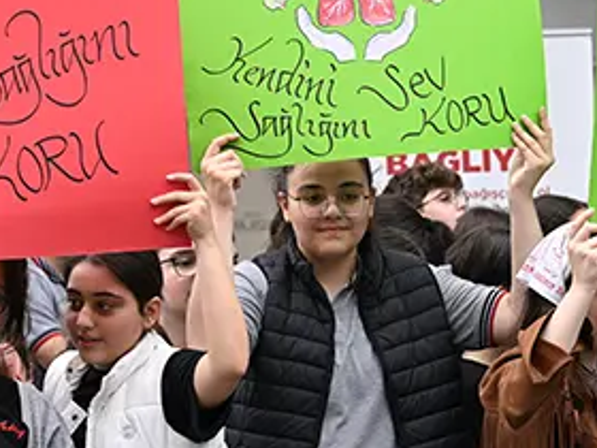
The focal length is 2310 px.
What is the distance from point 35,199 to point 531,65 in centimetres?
123

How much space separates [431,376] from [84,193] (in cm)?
94

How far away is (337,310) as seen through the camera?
5.24 meters

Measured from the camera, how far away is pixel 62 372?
5243mm

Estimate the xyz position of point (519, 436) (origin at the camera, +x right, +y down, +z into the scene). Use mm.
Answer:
(472, 455, 4924)

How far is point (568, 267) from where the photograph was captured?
508 centimetres

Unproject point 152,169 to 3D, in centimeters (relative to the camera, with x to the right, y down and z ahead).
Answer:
(-30, -11, 478)

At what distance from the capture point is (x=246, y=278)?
17.0ft

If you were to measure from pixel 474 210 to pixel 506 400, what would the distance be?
1.56 m

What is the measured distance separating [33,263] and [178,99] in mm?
2624

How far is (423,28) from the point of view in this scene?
524 cm

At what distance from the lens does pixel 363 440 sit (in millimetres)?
5135

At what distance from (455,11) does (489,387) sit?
878 millimetres

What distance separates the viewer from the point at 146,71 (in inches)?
191

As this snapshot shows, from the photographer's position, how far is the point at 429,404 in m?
5.16

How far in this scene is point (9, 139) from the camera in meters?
4.78

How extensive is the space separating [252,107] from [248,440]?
733 millimetres

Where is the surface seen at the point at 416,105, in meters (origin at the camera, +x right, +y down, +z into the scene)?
(0.27, -0.27, 5.17)
